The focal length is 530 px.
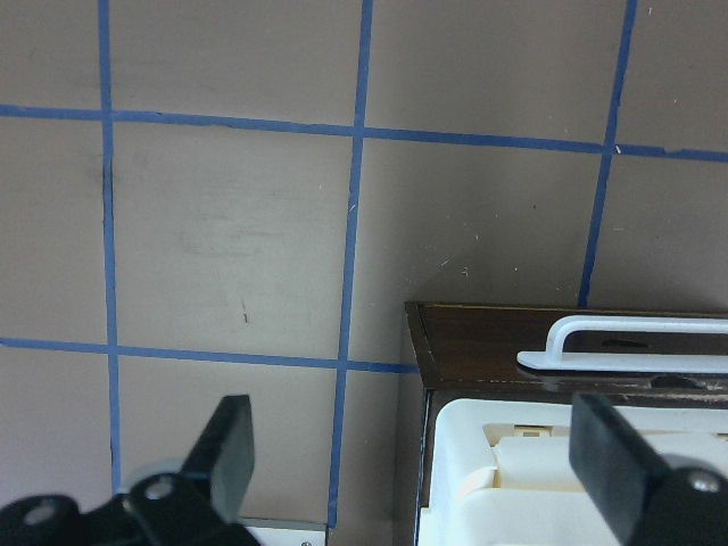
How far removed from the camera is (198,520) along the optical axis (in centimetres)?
8.4

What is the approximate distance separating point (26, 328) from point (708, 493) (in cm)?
61.8

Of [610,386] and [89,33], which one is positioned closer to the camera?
[610,386]

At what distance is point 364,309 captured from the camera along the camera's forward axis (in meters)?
0.542

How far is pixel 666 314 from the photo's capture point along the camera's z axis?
0.530m

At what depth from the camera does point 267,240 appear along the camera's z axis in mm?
528

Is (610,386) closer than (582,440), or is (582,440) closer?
(582,440)

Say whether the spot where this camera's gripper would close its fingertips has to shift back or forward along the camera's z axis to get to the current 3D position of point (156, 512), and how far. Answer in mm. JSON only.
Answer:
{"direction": "back", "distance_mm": 68}

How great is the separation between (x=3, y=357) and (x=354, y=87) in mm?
457

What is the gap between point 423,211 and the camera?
522 mm

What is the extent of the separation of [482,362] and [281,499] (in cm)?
32.9

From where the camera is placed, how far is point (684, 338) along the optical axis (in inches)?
17.31

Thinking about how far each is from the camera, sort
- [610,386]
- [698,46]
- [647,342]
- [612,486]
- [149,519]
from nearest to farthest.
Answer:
[149,519] → [612,486] → [610,386] → [647,342] → [698,46]

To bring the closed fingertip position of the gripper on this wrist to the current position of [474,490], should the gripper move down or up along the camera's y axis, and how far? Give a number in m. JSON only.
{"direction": "down", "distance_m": 0.071}

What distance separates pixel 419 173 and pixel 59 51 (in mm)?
355

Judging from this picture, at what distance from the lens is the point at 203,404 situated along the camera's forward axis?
0.564m

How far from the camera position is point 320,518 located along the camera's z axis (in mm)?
592

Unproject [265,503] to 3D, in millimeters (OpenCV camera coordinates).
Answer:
(-119, 257, 588)

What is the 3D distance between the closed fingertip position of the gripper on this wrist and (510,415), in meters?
0.179

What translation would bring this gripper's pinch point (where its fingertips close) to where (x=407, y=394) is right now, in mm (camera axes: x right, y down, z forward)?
(19, 71, 315)

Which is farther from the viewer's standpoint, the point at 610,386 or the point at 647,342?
the point at 647,342

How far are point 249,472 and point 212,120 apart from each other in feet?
1.415

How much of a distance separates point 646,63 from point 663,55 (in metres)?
0.017

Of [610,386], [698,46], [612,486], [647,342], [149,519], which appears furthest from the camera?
[698,46]

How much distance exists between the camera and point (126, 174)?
51.6 cm

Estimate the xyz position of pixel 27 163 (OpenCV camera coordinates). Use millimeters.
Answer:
(-335, -105, 514)

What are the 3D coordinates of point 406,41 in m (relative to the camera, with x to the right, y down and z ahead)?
(0.031, -0.212, 0.490)
